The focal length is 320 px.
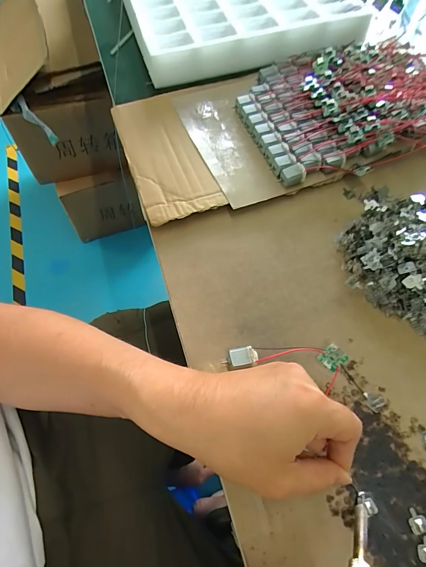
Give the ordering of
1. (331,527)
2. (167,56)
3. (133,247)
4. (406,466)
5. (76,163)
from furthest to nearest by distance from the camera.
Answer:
(133,247) > (76,163) > (167,56) > (406,466) > (331,527)

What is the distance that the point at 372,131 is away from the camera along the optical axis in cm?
37.5

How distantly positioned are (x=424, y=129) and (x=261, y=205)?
190 millimetres

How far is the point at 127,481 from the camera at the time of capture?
1.058ft

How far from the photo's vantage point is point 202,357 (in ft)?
0.921

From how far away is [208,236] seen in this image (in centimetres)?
35.2

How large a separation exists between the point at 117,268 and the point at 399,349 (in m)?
1.152

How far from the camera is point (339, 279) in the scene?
325mm

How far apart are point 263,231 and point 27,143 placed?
0.970 metres

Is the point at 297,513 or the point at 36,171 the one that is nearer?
the point at 297,513

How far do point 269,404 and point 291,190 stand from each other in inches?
10.05

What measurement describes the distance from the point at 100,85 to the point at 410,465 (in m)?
1.042

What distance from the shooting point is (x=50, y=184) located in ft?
3.670

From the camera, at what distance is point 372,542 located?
21.6 cm

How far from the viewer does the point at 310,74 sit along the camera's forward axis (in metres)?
0.431

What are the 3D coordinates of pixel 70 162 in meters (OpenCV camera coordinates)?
(-0.462, -0.384, 1.029)

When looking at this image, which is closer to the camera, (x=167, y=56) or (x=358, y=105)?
(x=358, y=105)

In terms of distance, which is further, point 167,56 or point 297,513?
point 167,56

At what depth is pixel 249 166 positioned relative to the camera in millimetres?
389

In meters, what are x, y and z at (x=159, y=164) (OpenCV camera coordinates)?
(-0.065, -0.140, 0.389)

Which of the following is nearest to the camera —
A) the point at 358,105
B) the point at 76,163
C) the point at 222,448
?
the point at 222,448

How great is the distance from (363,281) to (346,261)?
0.026 m

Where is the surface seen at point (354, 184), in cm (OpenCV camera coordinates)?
(15.4, -10.6, 37.7)
